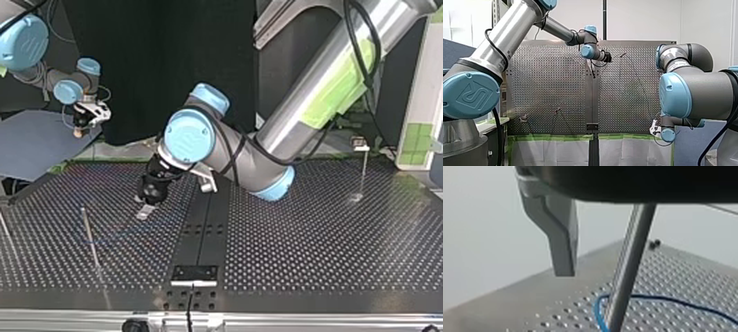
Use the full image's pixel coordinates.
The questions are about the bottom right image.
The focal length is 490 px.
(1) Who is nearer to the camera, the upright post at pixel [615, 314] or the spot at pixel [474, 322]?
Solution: It's the upright post at pixel [615, 314].
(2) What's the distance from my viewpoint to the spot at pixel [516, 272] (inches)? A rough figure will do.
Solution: I'd estimate 56 in.
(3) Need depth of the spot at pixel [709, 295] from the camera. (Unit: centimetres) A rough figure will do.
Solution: Looks like 56 cm.
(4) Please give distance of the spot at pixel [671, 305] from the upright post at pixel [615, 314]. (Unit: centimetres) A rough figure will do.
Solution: 23 cm
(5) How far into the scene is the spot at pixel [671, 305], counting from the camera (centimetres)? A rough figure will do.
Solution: Somewhere near 50 cm.
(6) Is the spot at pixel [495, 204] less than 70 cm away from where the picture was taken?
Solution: No
